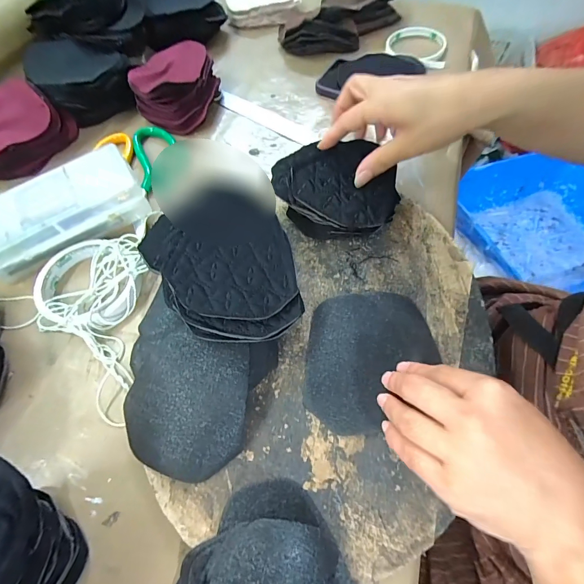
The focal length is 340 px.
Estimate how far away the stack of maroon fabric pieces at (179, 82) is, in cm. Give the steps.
Edge pixels: (140, 113), (219, 78)
Real size ≈ 11.1 cm
Size in the image = √((219 - 140)² + (113 - 78)²) = 86 px
Depth = focal length · real size / size in the image = 340 · 11.1 / 86 = 43.9 cm
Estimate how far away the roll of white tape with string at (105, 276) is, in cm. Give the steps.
Edge pixels: (34, 282), (140, 282)
Real size ≈ 9.8 cm
Size in the image = 140 - 34 = 106 px
Depth = focal length · real size / size in the image = 340 · 9.8 / 106 = 31.4 cm
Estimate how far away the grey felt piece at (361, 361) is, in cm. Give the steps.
Edge pixels: (370, 292), (370, 434)
Real size ≈ 11.5 cm
Size in the image = 434 - 292 = 142 px
Depth = focal length · real size / size in the image = 340 · 11.5 / 142 = 27.5 cm
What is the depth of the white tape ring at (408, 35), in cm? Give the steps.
Edge pixels: (386, 40), (445, 62)
Real size ≈ 9.6 cm
Size in the image = √((445 - 386)² + (62 - 40)²) = 63 px
Depth = focal length · real size / size in the image = 340 · 9.6 / 63 = 51.8 cm
